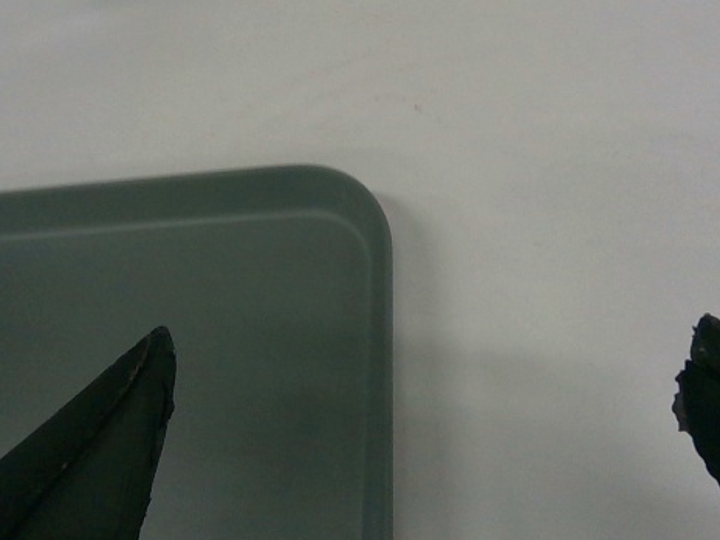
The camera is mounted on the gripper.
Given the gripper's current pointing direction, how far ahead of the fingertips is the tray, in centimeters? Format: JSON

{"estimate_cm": 10.2}

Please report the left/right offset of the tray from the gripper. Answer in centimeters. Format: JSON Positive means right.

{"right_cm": -13.3}

